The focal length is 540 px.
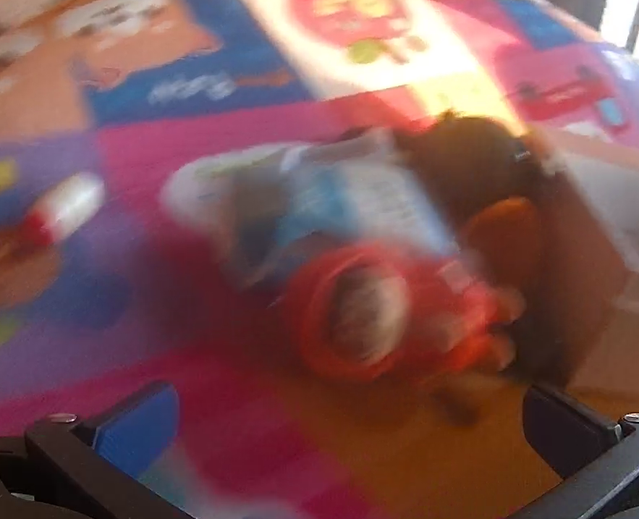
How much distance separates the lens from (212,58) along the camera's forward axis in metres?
0.42

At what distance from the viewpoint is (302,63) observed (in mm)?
454

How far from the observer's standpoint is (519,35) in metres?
0.56

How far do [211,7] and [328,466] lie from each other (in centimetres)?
42.4

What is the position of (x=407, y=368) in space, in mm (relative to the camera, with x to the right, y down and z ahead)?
(36, 46, 222)

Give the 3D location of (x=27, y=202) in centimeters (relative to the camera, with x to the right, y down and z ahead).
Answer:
(-16.7, -3.2, 27.5)

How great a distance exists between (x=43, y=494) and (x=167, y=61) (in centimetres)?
37.2

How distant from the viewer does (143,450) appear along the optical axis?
0.373 feet

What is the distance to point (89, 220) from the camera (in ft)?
0.91

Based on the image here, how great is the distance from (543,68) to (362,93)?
23.9 centimetres

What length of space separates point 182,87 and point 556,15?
511mm

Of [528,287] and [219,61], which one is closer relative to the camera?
[528,287]

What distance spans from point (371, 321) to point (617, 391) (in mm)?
133

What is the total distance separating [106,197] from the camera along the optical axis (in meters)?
0.30

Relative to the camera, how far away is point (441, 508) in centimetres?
16.5

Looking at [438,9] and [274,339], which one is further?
[438,9]

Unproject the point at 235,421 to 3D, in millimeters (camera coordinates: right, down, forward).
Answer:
(-30, 58, 186)

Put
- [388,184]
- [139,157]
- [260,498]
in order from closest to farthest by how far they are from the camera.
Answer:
[260,498], [388,184], [139,157]

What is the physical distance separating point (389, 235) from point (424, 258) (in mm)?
22

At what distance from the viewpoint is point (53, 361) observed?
0.627ft

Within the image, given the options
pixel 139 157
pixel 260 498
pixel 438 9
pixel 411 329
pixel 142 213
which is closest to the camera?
pixel 260 498

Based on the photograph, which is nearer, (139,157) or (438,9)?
(139,157)

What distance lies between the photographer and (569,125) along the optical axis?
1.709 ft
